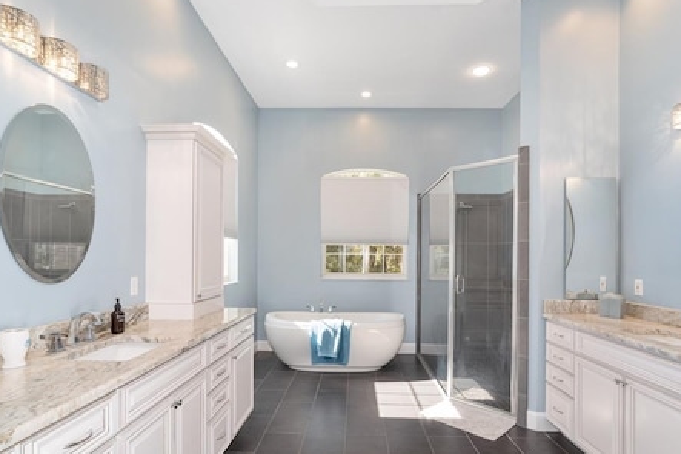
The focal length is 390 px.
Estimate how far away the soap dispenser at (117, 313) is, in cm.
208.0
